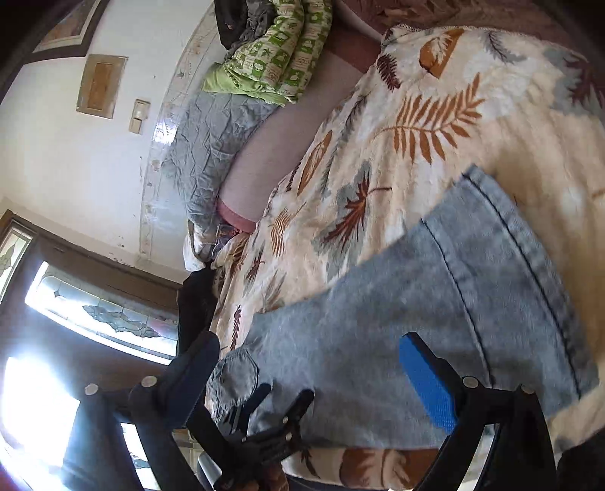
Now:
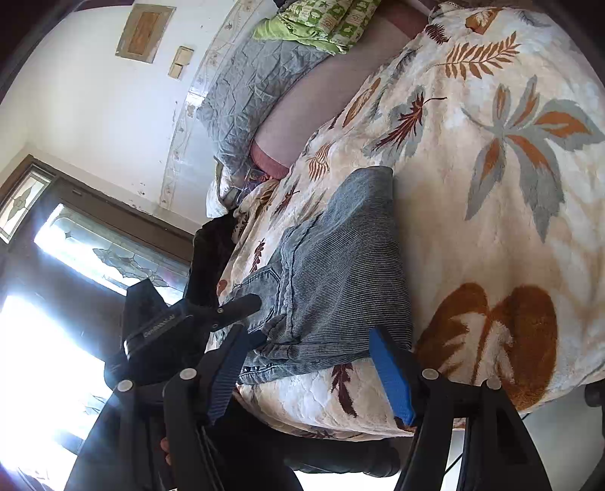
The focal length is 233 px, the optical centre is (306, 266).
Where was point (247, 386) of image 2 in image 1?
hidden
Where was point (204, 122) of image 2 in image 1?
[170, 180]
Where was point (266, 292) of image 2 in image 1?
[247, 372]
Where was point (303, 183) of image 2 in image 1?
[268, 254]
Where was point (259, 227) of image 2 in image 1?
[235, 288]
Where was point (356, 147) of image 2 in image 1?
[307, 237]
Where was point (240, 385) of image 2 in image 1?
hidden
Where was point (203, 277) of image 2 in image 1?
[191, 334]
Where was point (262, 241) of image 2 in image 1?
[238, 306]
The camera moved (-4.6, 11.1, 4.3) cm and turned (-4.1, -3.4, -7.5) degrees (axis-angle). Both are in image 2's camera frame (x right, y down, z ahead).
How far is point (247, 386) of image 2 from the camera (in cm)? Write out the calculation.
Same point in image 1: hidden, so can't triangulate
Depth by eye ≈ 33.5 cm
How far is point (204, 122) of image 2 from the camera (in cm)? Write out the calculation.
Same point in image 1: (170, 180)
Lens distortion: too large to triangulate
Depth by eye ≈ 76.9 cm
